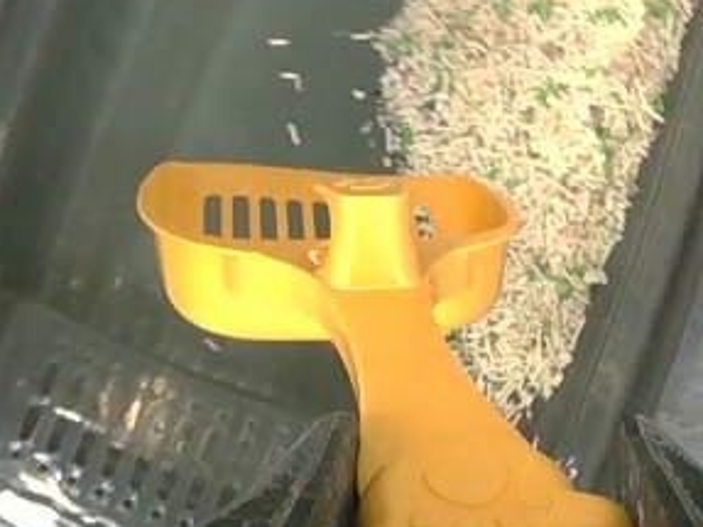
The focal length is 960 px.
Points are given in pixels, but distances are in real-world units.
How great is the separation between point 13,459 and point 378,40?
0.220m

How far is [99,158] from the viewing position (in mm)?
419

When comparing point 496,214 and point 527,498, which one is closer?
point 527,498

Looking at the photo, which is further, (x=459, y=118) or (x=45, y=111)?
(x=459, y=118)

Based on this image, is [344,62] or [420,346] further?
[344,62]

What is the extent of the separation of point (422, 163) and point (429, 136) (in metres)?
0.012

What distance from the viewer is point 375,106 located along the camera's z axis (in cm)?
41.6

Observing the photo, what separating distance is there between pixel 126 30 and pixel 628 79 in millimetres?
210

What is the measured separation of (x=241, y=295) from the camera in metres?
0.230

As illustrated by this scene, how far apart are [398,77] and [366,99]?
0.017 m

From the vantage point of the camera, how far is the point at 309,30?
0.423m

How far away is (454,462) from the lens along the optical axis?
0.127 meters

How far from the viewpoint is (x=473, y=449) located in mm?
130

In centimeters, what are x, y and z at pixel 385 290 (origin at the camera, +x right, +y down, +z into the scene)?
(0.7, 0.6, 19.6)

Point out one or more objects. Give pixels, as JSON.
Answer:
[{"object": "slotted orange plastic scoop", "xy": [324, 238]}]

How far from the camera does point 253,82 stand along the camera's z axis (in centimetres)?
42.2

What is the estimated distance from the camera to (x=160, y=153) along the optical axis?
0.421m

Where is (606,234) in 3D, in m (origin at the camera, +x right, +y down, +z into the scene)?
(0.108, -0.013, 0.398)
